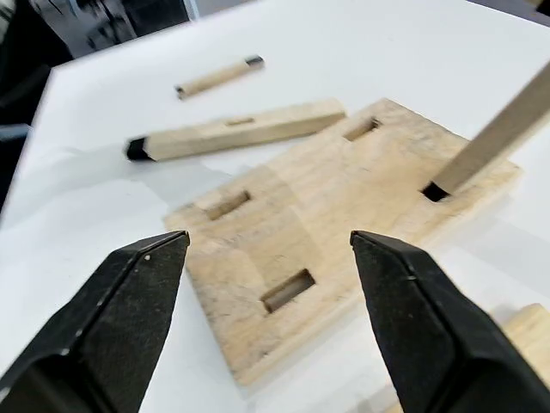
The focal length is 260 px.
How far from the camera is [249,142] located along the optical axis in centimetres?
28.3

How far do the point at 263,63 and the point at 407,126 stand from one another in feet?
0.81

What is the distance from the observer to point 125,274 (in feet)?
0.21

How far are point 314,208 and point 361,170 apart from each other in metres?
0.05

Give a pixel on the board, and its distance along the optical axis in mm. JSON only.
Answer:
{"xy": [326, 249], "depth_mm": 175}

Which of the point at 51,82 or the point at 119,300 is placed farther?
the point at 51,82

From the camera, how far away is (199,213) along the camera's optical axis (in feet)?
0.70

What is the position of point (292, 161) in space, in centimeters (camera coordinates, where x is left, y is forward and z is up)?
(-1.8, 22.8, 5.4)

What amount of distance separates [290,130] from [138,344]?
248 mm

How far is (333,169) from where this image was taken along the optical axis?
0.22 m

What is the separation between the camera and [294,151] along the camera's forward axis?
0.23m

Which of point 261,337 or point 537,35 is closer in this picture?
point 261,337

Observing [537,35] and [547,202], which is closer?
[547,202]

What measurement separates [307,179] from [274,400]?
0.505 ft

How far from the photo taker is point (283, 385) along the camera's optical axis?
0.15 metres

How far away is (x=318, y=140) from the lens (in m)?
0.24

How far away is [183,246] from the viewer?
0.10m

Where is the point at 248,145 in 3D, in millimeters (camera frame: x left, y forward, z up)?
(25, 285, 84)
